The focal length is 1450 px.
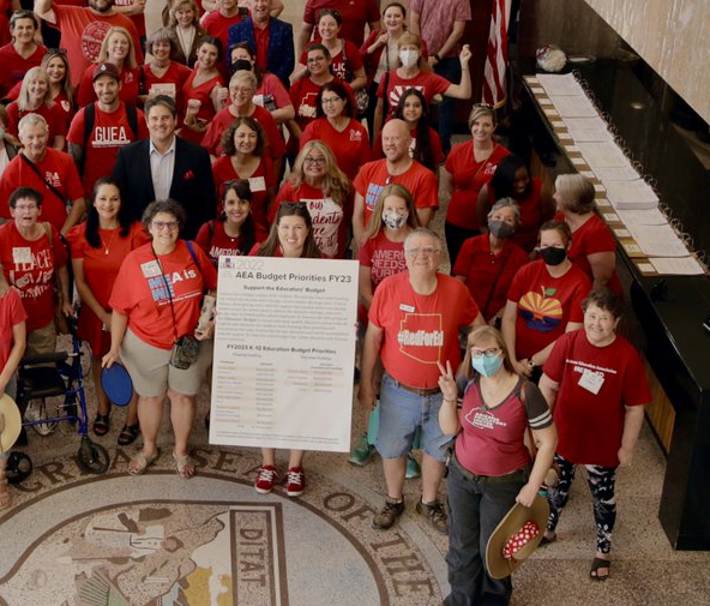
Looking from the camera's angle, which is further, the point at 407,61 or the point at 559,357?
the point at 407,61

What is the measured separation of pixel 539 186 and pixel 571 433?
237cm

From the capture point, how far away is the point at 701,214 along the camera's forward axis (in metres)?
9.74

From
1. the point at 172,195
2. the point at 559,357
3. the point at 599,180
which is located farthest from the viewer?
the point at 599,180

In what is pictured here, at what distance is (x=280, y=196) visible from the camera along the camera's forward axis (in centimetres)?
835

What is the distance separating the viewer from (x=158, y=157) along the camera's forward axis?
28.0 ft

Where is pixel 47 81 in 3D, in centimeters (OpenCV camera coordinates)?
(-194, -140, 908)

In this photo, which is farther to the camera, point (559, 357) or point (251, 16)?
point (251, 16)

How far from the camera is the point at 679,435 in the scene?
25.8ft

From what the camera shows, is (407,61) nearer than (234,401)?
No

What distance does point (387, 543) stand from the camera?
25.8 feet

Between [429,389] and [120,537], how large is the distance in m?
1.83

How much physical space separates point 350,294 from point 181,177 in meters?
1.44

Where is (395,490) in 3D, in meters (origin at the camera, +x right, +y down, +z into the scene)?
(0.22, 1.02, 7.99)

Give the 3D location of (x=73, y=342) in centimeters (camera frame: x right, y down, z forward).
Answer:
(-164, 23, 841)

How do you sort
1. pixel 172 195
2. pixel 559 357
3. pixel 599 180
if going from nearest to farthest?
pixel 559 357, pixel 172 195, pixel 599 180

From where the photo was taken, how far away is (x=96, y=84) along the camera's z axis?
29.1 ft

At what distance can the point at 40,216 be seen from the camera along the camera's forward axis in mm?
8072

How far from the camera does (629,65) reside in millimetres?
12979

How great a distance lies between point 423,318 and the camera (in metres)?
7.35

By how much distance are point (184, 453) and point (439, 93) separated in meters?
3.37

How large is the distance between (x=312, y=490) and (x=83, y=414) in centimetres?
138

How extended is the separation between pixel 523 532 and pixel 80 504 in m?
2.59
